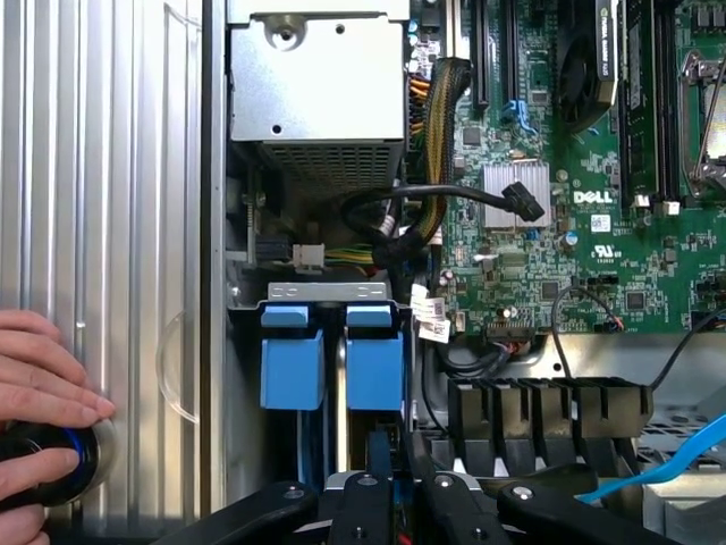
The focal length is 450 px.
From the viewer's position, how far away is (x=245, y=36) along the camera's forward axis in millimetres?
161

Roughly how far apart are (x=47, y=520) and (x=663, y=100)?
526 mm

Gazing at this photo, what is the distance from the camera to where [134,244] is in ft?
1.095

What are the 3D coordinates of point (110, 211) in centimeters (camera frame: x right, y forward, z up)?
(-19.0, 33.5, 5.0)

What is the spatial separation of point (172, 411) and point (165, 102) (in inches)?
9.14

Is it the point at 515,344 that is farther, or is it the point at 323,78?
the point at 515,344

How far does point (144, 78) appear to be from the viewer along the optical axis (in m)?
0.338

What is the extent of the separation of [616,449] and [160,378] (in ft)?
0.977

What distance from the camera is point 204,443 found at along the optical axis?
0.504ft

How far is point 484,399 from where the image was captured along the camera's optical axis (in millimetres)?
230

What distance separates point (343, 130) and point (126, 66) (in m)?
0.271

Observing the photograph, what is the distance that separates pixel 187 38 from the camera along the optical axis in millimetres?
337

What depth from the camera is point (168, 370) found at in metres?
0.329

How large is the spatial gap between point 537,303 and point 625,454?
108mm

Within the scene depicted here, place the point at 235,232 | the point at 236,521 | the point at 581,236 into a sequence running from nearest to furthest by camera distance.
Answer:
the point at 236,521
the point at 235,232
the point at 581,236

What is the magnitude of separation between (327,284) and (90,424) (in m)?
0.232

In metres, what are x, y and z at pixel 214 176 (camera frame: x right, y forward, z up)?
(-0.052, 0.156, 0.035)

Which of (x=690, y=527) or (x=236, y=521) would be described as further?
(x=690, y=527)

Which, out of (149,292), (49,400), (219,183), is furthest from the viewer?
(149,292)

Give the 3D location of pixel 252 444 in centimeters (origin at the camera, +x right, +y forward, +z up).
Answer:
(-5.0, 20.2, -7.6)

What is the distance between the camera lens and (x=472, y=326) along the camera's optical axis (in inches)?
11.95

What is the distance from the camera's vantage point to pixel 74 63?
33.8 centimetres

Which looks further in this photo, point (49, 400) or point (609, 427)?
point (49, 400)
